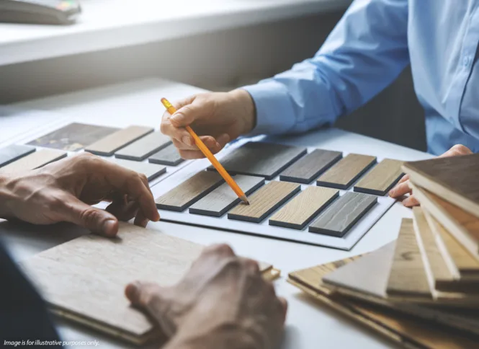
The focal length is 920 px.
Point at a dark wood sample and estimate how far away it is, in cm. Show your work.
Pixel: (261, 159)
Opposite edges: (208, 167), (305, 153)
Size in pixels = √((305 - 208)² + (167 - 153)²) = 98 px
Physical size ≈ 11.7 cm
Distance from the camera = focal length × physical size / size in pixels = 920 × 11.7 / 98 = 109.8 cm
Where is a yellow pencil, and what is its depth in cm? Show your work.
Pixel: (209, 156)
Opposite edges: (162, 98), (248, 204)
Size in pixels = √((248 - 162)² + (204 - 98)²) = 136 px
Physical size ≈ 15.4 cm
Distance from the camera = focal length × physical size / size in pixels = 920 × 15.4 / 136 = 104.2 cm
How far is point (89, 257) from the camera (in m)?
0.85
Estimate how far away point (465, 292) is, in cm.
75.7
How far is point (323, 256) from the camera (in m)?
0.88
